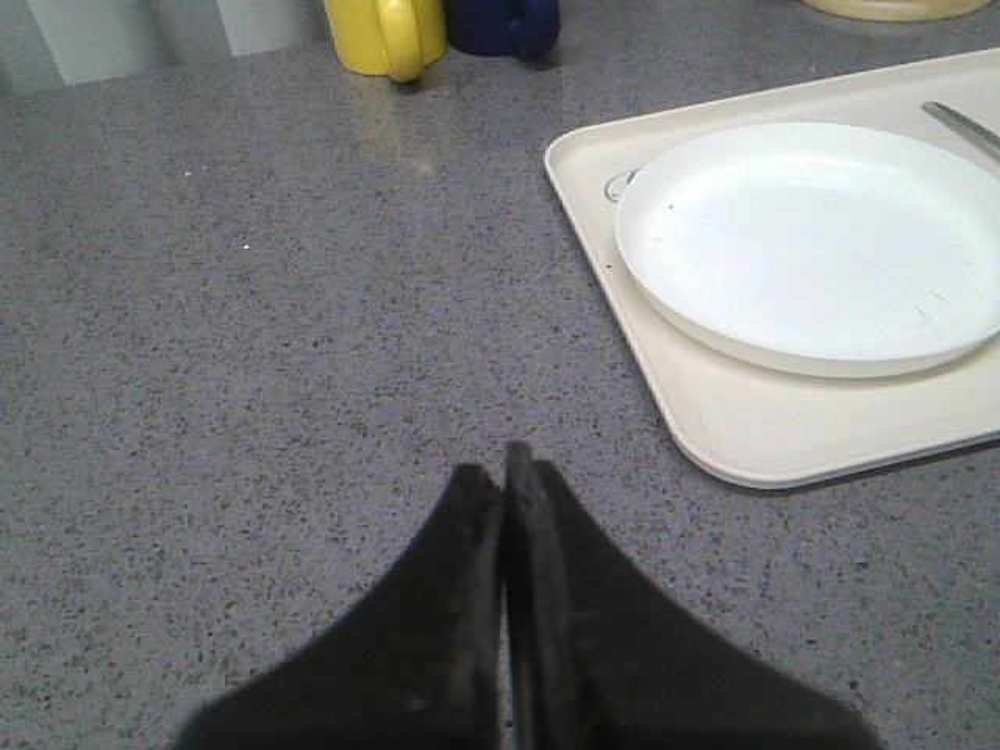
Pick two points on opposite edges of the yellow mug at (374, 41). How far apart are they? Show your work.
True size ≈ 8.4 cm
Edge pixels: (333, 41), (446, 41)
Apparent size = 446 - 333 = 113 px
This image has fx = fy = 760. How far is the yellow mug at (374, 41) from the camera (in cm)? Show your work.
Depth = focal length × true size / apparent size = 760 × 8.4 / 113 = 56.5 cm
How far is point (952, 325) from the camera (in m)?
0.324
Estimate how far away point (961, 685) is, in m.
0.225
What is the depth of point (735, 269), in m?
0.365
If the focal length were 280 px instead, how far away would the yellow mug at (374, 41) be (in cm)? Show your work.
Depth = focal length × true size / apparent size = 280 × 8.4 / 113 = 20.8 cm
